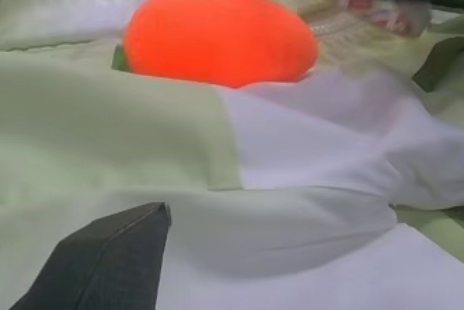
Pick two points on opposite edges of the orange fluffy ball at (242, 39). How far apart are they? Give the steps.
True size: about 9.1 cm
Edges: (130, 23), (317, 50)
Apparent size = sqrt((317 - 130)^2 + (50 - 23)^2) = 189 px
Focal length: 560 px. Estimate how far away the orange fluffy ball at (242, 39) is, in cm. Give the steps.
Depth = focal length * true size / apparent size = 560 * 9.1 / 189 = 27.0 cm
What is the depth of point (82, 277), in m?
0.07
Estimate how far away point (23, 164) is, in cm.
19.3
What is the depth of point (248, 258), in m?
0.18
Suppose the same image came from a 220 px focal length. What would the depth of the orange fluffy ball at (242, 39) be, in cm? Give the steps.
Depth = focal length * true size / apparent size = 220 * 9.1 / 189 = 10.6 cm
